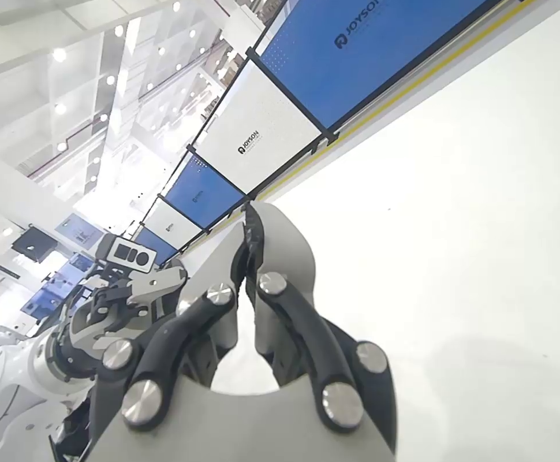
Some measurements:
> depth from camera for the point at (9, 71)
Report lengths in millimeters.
~4033mm
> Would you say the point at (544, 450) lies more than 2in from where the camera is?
yes
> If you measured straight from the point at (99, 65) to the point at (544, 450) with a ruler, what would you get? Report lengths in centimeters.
~804.0cm
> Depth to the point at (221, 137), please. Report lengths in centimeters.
~283.9cm
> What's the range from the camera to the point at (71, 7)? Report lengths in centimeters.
~450.7cm
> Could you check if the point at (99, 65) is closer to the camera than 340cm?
no
